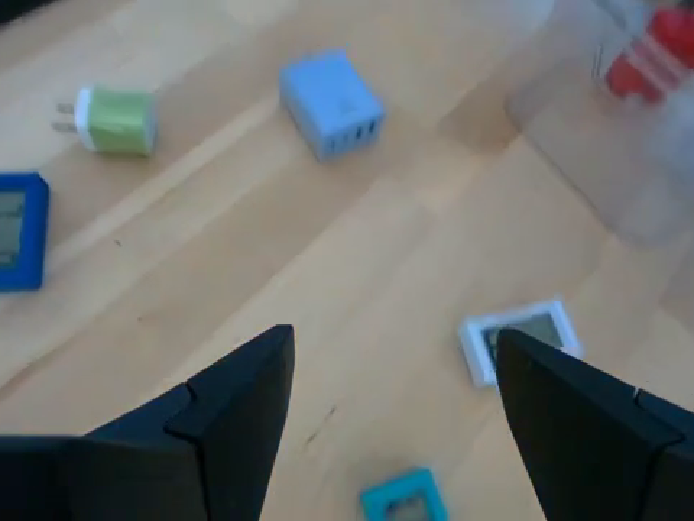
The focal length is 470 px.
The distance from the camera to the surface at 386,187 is 30 centimetres.
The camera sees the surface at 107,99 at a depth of 26 centimetres.
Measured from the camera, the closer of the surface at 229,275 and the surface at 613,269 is the surface at 229,275.
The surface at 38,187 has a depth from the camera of 25 centimetres.
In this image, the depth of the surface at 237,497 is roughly 7 centimetres.
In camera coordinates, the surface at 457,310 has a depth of 27 centimetres.
